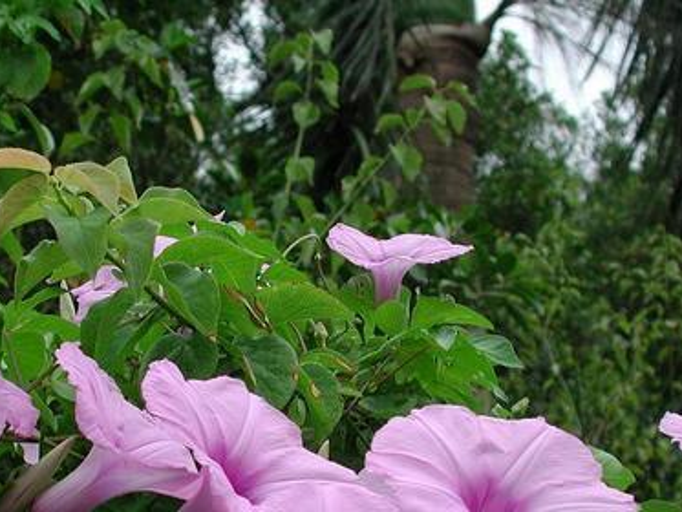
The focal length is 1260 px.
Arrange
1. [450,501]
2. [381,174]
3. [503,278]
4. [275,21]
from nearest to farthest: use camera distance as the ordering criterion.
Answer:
[450,501], [503,278], [381,174], [275,21]

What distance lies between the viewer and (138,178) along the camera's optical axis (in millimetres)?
3611

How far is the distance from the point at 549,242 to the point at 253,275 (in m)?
3.62

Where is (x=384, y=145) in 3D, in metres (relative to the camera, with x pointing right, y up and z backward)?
(0.14, 0.36, -4.11)

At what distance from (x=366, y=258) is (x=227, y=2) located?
439 centimetres

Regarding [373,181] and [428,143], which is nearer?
[373,181]

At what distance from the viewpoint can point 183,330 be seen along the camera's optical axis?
63 cm

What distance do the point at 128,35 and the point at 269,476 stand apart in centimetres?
201

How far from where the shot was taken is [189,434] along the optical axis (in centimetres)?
48

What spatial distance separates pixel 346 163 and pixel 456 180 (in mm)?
411

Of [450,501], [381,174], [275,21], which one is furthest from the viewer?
[275,21]

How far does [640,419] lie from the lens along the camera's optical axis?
4212 mm

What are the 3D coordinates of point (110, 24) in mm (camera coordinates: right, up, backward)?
(-440, 442, -2393)

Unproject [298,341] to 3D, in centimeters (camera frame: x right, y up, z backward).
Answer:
(-2, -5, -70)

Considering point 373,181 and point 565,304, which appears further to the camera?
point 565,304

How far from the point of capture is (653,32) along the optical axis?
4.55 metres

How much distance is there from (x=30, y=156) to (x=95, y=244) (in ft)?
0.21

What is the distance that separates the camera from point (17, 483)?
1.61 feet

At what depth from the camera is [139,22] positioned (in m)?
3.94

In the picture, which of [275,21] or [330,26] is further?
[275,21]

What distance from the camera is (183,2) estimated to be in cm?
440

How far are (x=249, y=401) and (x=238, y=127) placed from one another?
4297mm

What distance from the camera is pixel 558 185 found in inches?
238
